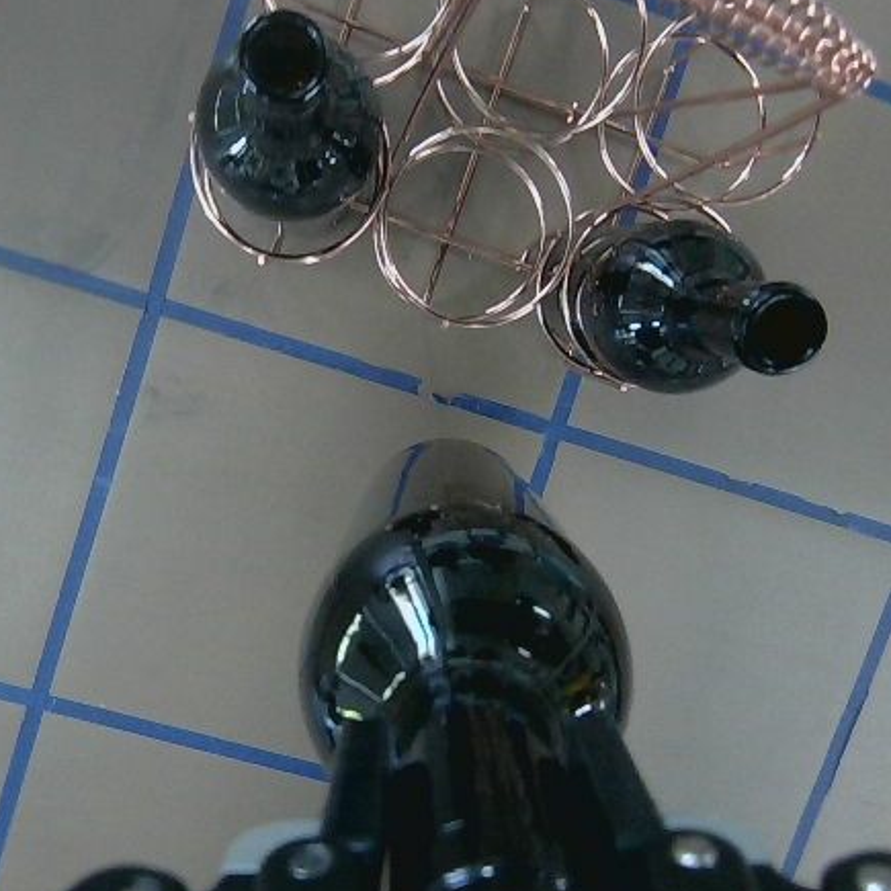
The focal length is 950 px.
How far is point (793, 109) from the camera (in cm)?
53.1
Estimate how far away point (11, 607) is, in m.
0.539
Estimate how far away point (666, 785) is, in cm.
58.6
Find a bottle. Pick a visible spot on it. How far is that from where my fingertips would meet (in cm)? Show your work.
Where the fingertips would meet: pixel (477, 776), depth ≈ 16.0 cm
Bottle: pixel (275, 150), depth ≈ 33.4 cm
Forward = object depth − fingertip depth = 33.4 − 16.0 = 17.4 cm
Right of the fingertips ≈ -6.0 cm
Down from the fingertips ≈ -15.5 cm
Straight-line distance = √(forward² + right² + down²) = √(17.4² + (-6.0)² + (-15.5)²) = 24.1 cm
